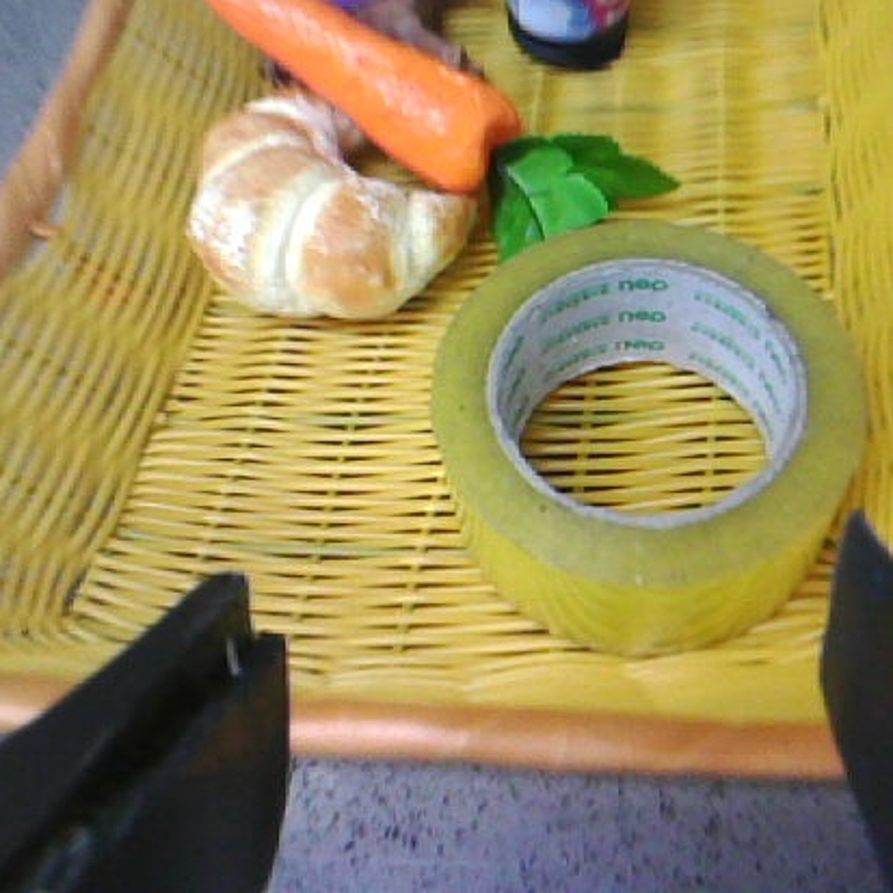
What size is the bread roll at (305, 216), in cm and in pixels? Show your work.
True size ≈ 8.4 cm
Opposite edges: (204, 151), (418, 289)
Apparent size = √((418 - 204)² + (289 - 151)²) = 255 px
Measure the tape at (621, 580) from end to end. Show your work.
True size ≈ 11.9 cm
Opposite edges: (595, 228), (717, 638)
Apparent size = √((717 - 595)² + (638 - 228)²) = 428 px
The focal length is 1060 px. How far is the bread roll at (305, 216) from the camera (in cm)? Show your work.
Depth = focal length · true size / apparent size = 1060 · 8.4 / 255 = 34.9 cm
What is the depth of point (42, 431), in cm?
30.6
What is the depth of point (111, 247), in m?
0.349
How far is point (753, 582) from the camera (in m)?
0.251
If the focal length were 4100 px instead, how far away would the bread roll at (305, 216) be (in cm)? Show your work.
Depth = focal length · true size / apparent size = 4100 · 8.4 / 255 = 135.1 cm
